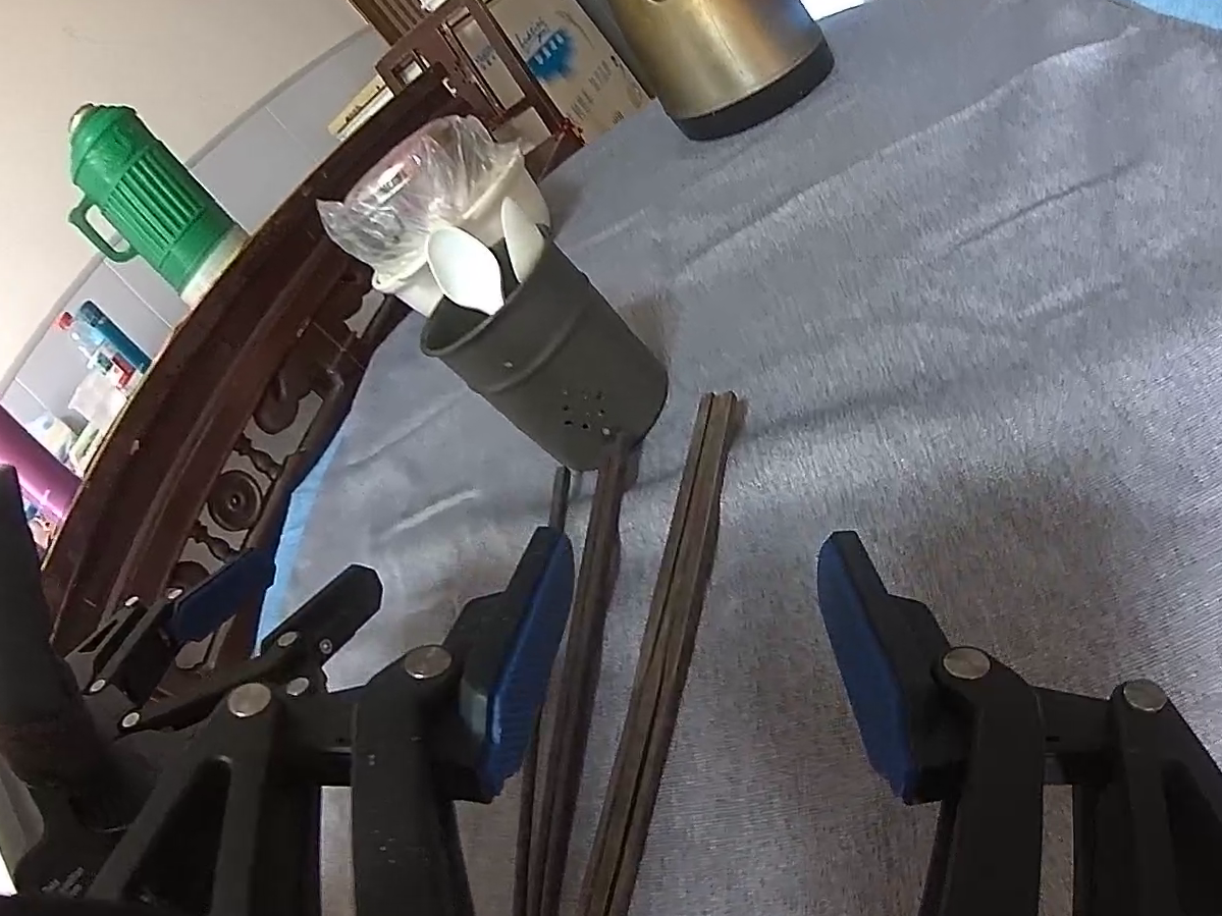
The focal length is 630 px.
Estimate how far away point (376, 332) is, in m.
0.678
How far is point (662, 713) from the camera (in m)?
0.199
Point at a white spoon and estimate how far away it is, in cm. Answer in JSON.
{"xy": [462, 263], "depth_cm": 29.6}
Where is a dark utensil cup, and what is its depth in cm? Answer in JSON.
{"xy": [552, 360], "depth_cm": 26.7}
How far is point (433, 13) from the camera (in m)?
1.352
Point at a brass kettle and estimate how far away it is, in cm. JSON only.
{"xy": [728, 47], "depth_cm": 43.6}
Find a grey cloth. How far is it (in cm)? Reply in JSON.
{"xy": [1073, 305], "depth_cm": 21.2}
